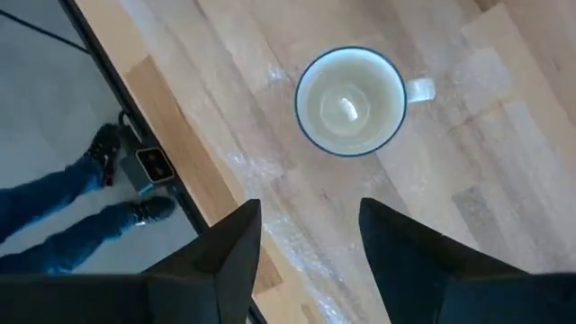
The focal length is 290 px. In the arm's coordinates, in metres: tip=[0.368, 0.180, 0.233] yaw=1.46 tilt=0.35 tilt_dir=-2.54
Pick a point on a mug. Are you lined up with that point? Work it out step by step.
Mug: pixel (355, 94)
Spot straight below the gripper: (344, 160)
Error right in the picture ≈ 0.010 m
Error up in the picture ≈ 0.074 m
Picture right, in the arm's axes = (cos(yaw), sin(yaw)) = (cos(1.46), sin(1.46)) = (0.111, 0.994)
Picture up, in the arm's axes = (-sin(yaw), cos(yaw)) = (-0.994, 0.111)
Move = error right × picture right + error up × picture up = 0.010 × (0.111, 0.994) + 0.074 × (-0.994, 0.111) = (-0.072, 0.018) m
New position = tip + move = (0.368, 0.180) + (-0.072, 0.018) = (0.296, 0.198) m
Length of the move = √((-0.072)² + 0.018²) = 0.074 m
Lined up (within 0.02 m)? 0.074 ≥ 0.02, so no
